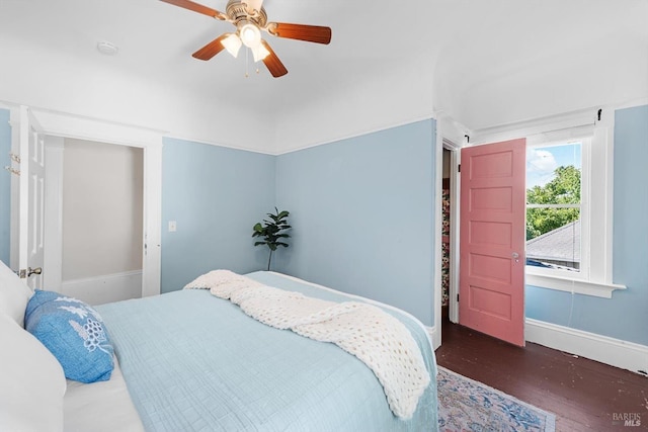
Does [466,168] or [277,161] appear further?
[277,161]

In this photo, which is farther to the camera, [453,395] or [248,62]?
[248,62]

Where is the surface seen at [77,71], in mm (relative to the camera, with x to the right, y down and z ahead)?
(-2174, -1277, 2387)

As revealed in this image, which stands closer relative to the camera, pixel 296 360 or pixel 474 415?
pixel 296 360

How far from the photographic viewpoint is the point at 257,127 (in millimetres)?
3650

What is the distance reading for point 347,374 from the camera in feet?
3.13

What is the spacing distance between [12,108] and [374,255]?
3.31 m

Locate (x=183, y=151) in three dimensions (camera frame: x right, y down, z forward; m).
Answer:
(-1.56, -0.72, 3.01)

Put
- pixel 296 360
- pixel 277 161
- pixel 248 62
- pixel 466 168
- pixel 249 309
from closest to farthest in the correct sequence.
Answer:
pixel 296 360
pixel 249 309
pixel 248 62
pixel 466 168
pixel 277 161

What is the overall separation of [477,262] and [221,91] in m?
3.35

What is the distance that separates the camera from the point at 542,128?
8.54ft

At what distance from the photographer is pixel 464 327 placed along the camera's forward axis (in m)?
2.97

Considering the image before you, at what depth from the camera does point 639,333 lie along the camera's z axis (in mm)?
2123

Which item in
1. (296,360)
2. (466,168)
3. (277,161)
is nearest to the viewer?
(296,360)

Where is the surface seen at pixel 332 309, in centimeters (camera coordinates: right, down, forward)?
(4, 44, 128)

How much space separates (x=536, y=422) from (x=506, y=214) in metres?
1.69

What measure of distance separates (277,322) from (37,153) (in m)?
2.40

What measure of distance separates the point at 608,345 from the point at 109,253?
5263 mm

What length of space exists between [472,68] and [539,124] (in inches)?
34.0

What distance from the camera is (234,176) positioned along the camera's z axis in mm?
3430

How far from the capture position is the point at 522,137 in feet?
8.93

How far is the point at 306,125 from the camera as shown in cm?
348

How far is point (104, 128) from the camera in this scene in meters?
2.52
